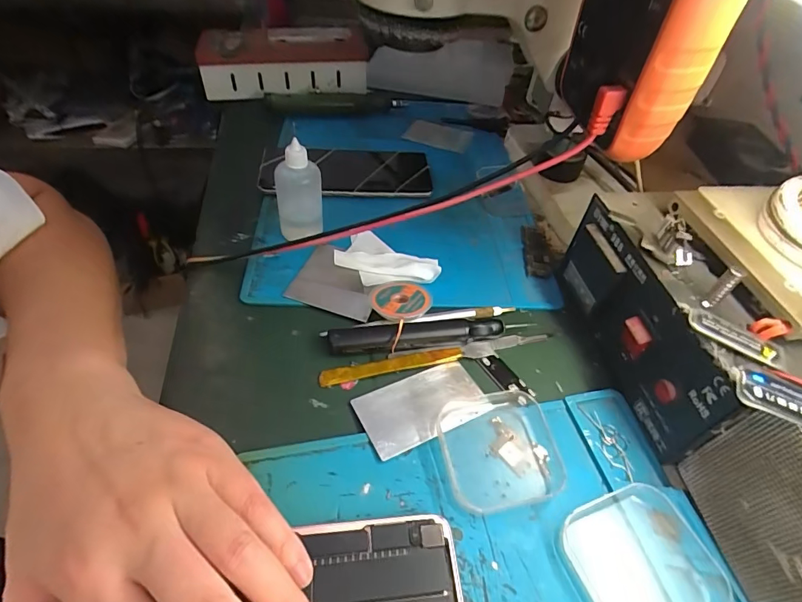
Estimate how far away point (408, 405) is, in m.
0.278
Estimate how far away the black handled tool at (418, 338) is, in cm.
31.1
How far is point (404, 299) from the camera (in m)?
0.322
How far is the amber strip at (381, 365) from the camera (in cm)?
29.8
